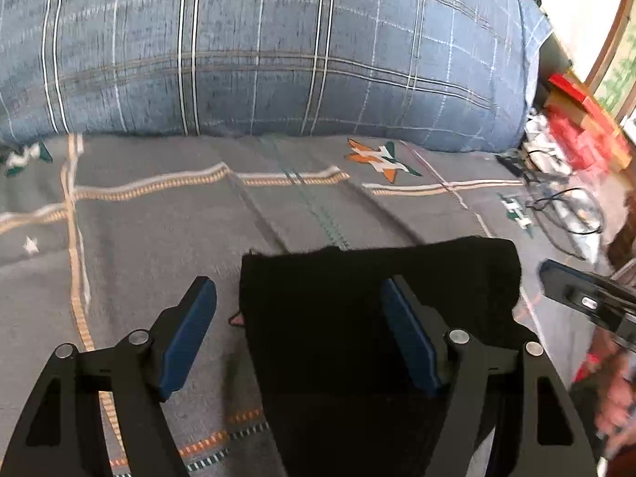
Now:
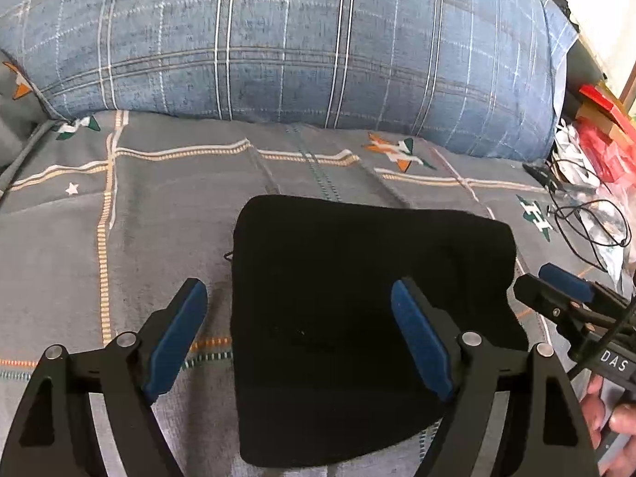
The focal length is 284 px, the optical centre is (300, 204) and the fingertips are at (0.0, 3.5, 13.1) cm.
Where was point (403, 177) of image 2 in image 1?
[393, 190]
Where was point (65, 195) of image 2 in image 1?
[25, 255]
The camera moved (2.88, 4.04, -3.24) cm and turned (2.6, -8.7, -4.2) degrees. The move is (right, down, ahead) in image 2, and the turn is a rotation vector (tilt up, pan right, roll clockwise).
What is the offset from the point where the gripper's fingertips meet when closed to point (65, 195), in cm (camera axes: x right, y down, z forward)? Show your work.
In image 1: (25, 255)
Lens distortion: too large to triangulate
Estimated depth ≈ 20.3 cm
Right of the camera ≈ -22.5 cm
Down from the camera ≈ -0.9 cm
From the fingertips = (right, down, depth) - fingertips = (-22.5, -0.9, 20.3) - (0.0, 3.5, 13.1) = (-22.5, -4.4, 7.2) cm
Is that point where the fingertips would close? no
